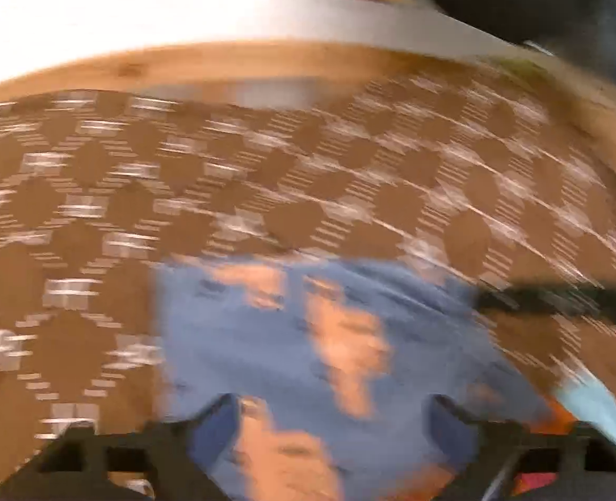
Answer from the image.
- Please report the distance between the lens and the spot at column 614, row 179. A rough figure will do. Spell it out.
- Three hundred ninety-seven millimetres.
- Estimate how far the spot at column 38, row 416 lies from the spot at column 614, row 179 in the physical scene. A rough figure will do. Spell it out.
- Six hundred forty-three millimetres.
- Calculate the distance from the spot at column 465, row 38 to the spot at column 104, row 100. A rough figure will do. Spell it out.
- Six hundred thirty-four millimetres.
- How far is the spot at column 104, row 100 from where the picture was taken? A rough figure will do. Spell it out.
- Three hundred ninety-one millimetres.
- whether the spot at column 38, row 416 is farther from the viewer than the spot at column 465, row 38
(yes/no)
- No.
